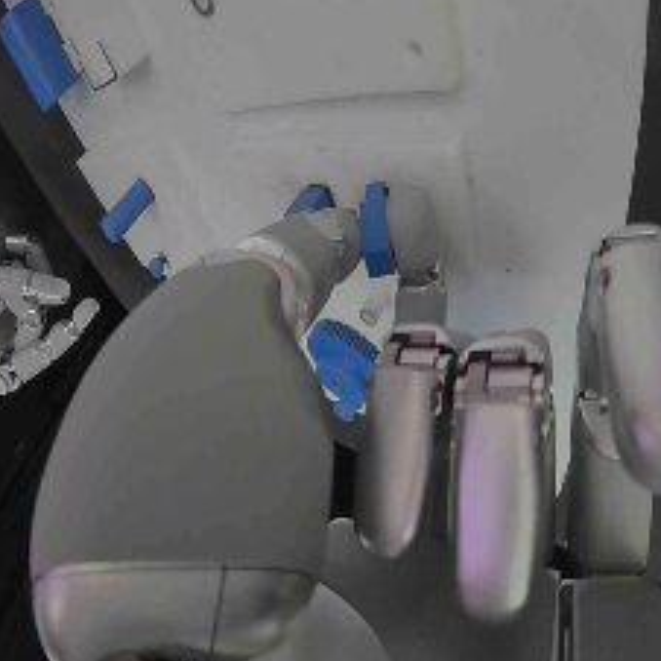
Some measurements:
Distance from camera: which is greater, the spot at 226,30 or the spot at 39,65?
The spot at 39,65
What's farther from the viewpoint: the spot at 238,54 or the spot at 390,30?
The spot at 238,54
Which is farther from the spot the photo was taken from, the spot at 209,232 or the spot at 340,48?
The spot at 209,232
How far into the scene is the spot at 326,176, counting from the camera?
Around 152 mm
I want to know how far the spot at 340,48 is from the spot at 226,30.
Around 49 mm
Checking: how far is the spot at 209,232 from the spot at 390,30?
Around 192 mm
